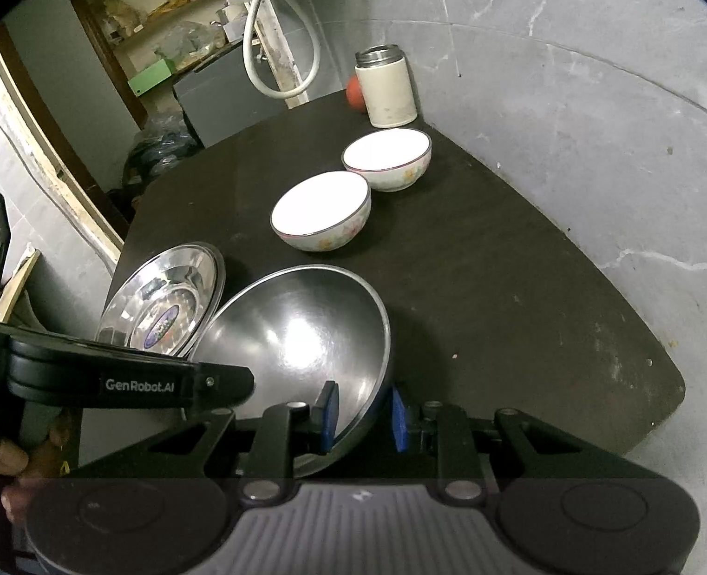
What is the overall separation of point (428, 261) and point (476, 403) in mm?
118

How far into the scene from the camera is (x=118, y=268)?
0.42 m

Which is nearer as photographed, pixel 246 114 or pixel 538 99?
pixel 538 99

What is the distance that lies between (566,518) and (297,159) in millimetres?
469

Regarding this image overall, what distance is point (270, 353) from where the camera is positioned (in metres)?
0.20

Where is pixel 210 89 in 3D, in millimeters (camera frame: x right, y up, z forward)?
(-517, 714, 1014)

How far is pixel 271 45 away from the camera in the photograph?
0.71m

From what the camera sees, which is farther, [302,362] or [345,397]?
[302,362]

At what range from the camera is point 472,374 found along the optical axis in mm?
191

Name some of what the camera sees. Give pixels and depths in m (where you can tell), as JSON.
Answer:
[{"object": "cream flask", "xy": [386, 89], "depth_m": 0.390}, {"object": "plain steel bowl", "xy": [303, 336], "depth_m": 0.200}, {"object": "red tomato", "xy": [353, 91]}, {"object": "dark table", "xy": [498, 286], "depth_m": 0.226}]

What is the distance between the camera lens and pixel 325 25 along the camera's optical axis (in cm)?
63.7

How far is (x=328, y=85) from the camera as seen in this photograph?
32.05 inches

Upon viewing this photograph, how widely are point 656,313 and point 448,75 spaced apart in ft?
0.98

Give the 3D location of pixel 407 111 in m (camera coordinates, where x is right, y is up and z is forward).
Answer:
(0.070, 0.237, 0.416)

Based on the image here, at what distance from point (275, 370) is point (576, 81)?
0.26 metres

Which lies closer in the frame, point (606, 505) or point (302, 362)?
point (606, 505)

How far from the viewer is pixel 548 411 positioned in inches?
6.37

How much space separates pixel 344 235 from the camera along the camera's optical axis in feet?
0.89
